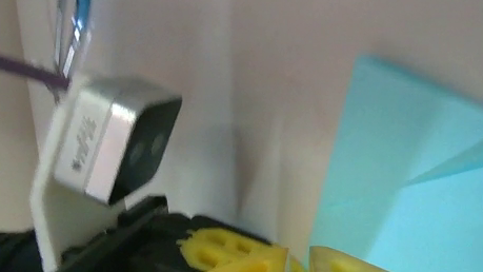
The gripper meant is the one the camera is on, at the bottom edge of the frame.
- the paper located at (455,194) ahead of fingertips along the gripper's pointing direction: 1.3 inches.
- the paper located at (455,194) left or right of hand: Right.
